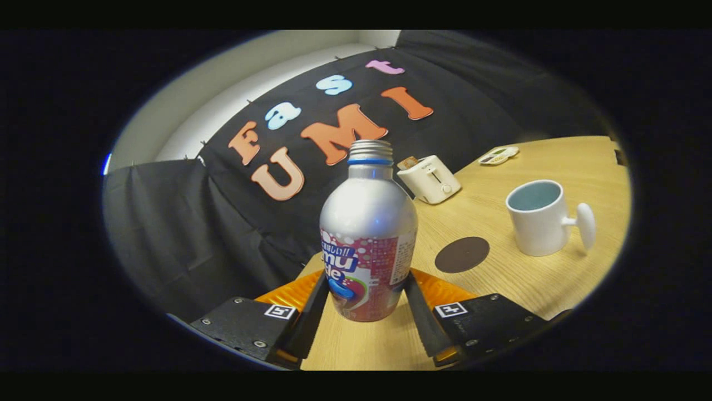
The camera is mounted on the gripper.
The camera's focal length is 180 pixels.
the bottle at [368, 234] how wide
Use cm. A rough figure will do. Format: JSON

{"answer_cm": 6}

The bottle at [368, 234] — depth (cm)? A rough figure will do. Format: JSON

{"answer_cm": 9}

